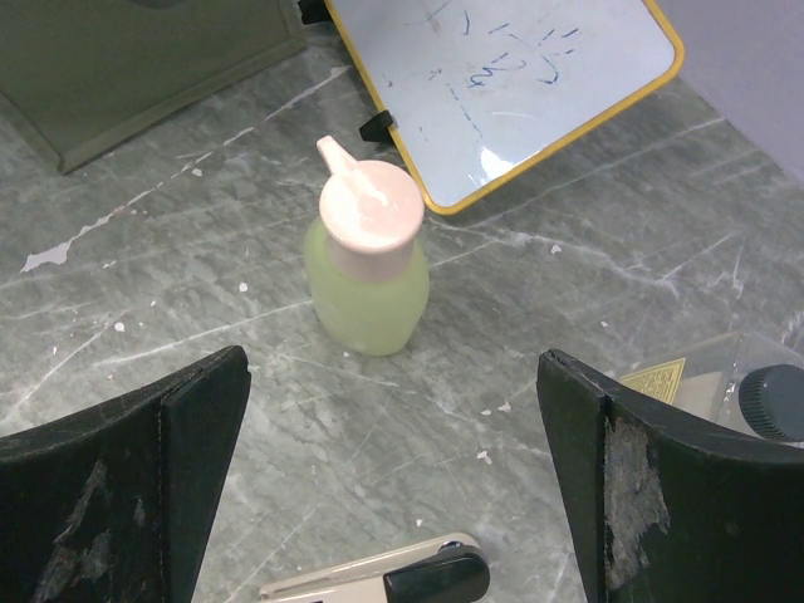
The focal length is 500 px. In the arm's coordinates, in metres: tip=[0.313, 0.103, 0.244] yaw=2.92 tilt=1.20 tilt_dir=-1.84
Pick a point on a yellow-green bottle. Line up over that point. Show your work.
Yellow-green bottle: pixel (364, 258)
Going straight down, the gripper lands at: (371, 417)
Gap right in the picture ≈ -0.011 m
Gap up in the picture ≈ 0.057 m
Picture right, in the arm's axes = (cos(yaw), sin(yaw)) = (cos(2.92), sin(2.92)) = (-0.976, 0.220)
Picture up, in the arm's axes = (-sin(yaw), cos(yaw)) = (-0.220, -0.976)
Move = gap right · picture right + gap up · picture up = -0.011 · (-0.976, 0.220) + 0.057 · (-0.220, -0.976) = (-0.002, -0.058) m
Target = tip + move = (0.313, 0.103) + (-0.002, -0.058) = (0.311, 0.045) m
Length of the move = √((-0.002)² + (-0.058)²) = 0.058 m
Lined up to begin with (within 0.02 m)? 0.058 ≥ 0.02, so no
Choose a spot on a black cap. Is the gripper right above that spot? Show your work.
Black cap: pixel (771, 390)
Going straight down, the gripper lands at: (371, 417)
Gap right in the picture ≈ 0.178 m
Gap up in the picture ≈ 0.000 m
Picture right, in the arm's axes = (cos(yaw), sin(yaw)) = (cos(2.92), sin(2.92)) = (-0.976, 0.220)
Picture up, in the arm's axes = (-sin(yaw), cos(yaw)) = (-0.220, -0.976)
Move = gap right · picture right + gap up · picture up = 0.178 · (-0.976, 0.220) + 0.000 · (-0.220, -0.976) = (-0.174, 0.039) m
Target = tip + move = (0.313, 0.103) + (-0.174, 0.039) = (0.139, 0.142) m
Length of the move = √((-0.174)² + 0.039²) = 0.178 m
Lined up (within 0.02 m)? 0.178 ≥ 0.02, so no
